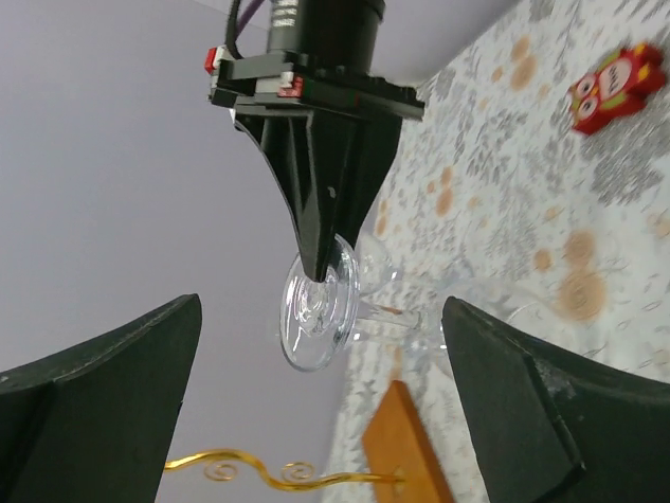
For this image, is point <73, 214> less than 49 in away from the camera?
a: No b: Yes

b

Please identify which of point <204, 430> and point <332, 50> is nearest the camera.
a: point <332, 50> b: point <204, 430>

a

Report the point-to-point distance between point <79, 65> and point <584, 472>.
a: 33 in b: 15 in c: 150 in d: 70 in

a

